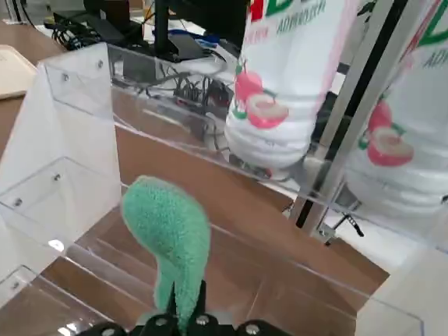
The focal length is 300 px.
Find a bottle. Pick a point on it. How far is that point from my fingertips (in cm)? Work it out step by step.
Where the fingertips would meet: pixel (191, 294), depth: about 15.6 cm
Bottle: pixel (294, 38), depth: about 16.2 cm
Forward = object depth - fingertip depth = 16.2 - 15.6 = 0.6 cm
Right of the fingertips: about 5.5 cm
Down from the fingertips: about -13.6 cm
Total distance = sqrt(forward^2 + right^2 + down^2) = sqrt(0.6^2 + 5.5^2 + (-13.6)^2) = 14.7 cm
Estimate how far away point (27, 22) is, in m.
1.013
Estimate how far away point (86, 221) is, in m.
0.377
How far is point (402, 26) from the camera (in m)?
0.247
